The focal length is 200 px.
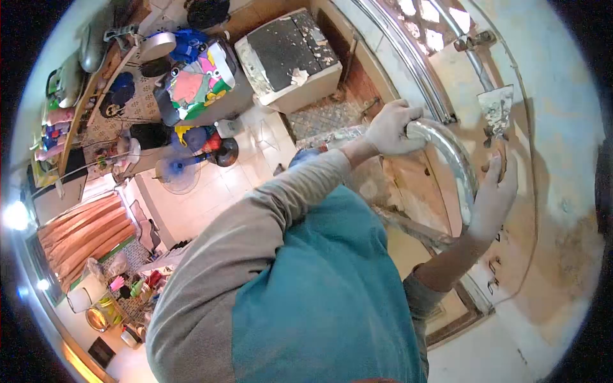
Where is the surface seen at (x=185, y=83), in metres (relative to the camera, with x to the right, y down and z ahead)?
(-0.851, -0.727, 0.988)

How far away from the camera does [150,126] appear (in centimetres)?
125.5

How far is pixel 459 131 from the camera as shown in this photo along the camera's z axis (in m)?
0.54

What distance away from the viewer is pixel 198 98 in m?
1.04

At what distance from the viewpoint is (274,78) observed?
3.396 ft

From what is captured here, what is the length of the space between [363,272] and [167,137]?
1.92 meters

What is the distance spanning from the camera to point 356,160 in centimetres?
32.7

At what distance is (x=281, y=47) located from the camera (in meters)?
0.96

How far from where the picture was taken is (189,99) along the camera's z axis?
103.6 centimetres

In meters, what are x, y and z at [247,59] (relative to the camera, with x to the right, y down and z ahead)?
(-0.410, -0.839, 1.013)

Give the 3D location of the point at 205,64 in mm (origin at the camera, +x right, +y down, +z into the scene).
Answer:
(-699, -829, 959)

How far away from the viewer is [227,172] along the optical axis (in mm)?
2144

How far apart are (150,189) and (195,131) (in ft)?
4.35

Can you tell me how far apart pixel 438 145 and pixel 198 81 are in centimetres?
136.8

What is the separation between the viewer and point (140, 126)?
118.0 cm

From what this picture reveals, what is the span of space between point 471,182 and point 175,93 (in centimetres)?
159.0

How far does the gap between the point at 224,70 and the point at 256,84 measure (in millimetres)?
250

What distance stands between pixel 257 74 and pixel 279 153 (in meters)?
0.96
